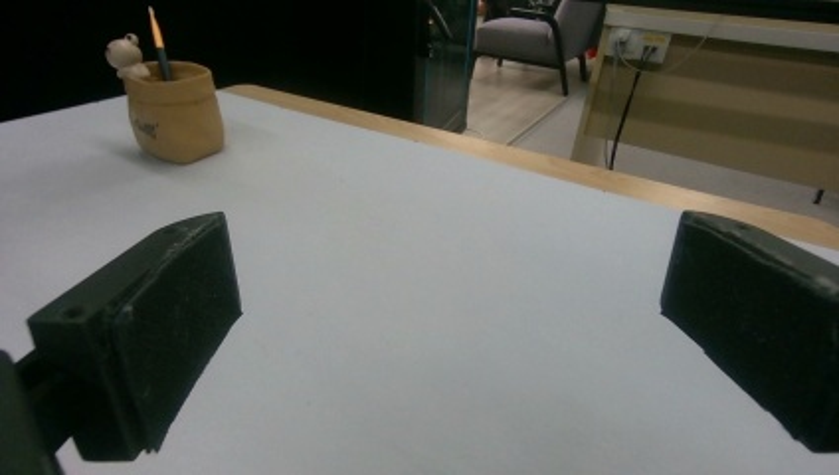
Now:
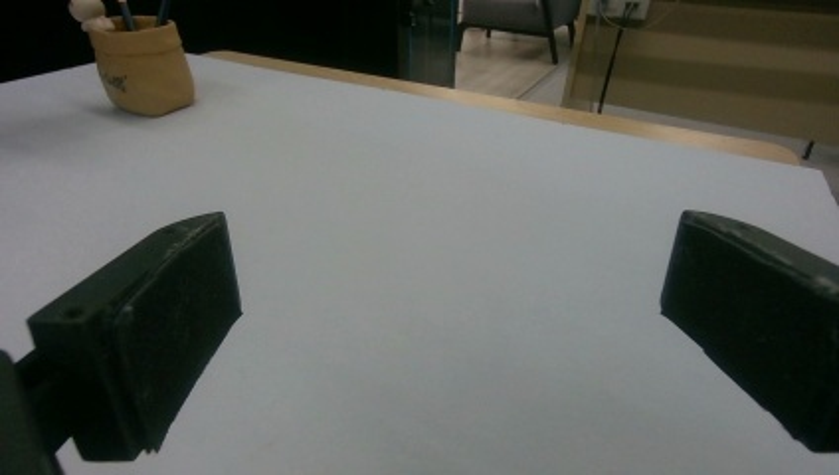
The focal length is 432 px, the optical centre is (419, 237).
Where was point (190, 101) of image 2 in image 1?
[220, 148]
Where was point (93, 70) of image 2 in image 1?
[122, 107]
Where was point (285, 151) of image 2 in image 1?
[319, 212]
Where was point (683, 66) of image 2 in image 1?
[699, 110]
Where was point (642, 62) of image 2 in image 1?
[658, 104]
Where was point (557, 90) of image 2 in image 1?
[568, 123]
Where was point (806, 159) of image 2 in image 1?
[817, 204]
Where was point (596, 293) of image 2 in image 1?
[665, 414]
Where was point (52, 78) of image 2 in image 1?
[79, 112]
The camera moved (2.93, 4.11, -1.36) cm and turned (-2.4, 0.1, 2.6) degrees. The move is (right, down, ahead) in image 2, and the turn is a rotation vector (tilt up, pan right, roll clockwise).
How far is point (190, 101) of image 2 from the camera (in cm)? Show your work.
In image 1: (220, 148)
Lens distortion: small
Without the rotation = (220, 148) rotated by (2.4, -0.1, -2.6) degrees = (213, 138)
Parallax in y = 138 − 101 = 37 px
Pixels from centre = 138 − 237 = -99 px
Depth = (focal length × move down − pixels from centre × move ahead) / parallax = (432 × 4.11 − (-99) × (-1.36)) / 37 = (1775.52 − 134.64) / 37 = 1640.88 / 37 = 44.3 cm
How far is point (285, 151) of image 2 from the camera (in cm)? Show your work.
In image 1: (319, 212)
Lens distortion: small
Without the rotation = (319, 212) rotated by (2.4, -0.1, -2.6) degrees = (316, 198)
Parallax in y = 198 − 151 = 47 px
Pixels from centre = 198 − 237 = -39 px
Depth = (focal length × move down − pixels from centre × move ahead) / parallax = (432 × 4.11 − (-39) × (-1.36)) / 47 = (1775.52 − 53.04) / 47 = 1722.48 / 47 = 36.6 cm
